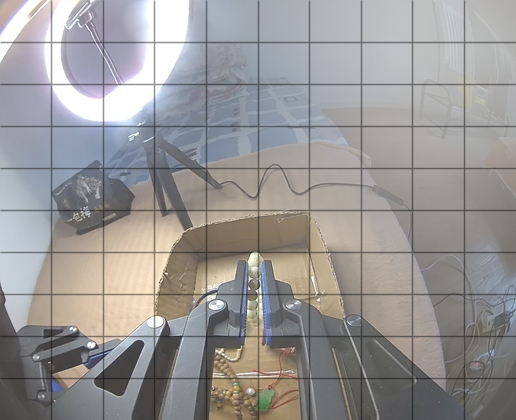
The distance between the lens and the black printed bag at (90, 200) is 359 mm.
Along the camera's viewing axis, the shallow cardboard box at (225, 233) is 243 mm out.
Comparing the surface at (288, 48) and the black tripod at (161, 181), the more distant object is the surface at (288, 48).
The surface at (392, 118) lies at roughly 1090 mm from the camera.
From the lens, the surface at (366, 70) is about 1042 mm away.
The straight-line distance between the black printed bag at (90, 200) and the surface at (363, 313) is 571 mm.
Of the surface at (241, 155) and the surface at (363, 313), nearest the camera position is the surface at (363, 313).
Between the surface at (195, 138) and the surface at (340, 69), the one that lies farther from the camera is the surface at (340, 69).
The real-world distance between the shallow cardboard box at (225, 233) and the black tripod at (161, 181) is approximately 127 mm.
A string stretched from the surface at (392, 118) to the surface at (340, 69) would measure 538 mm.
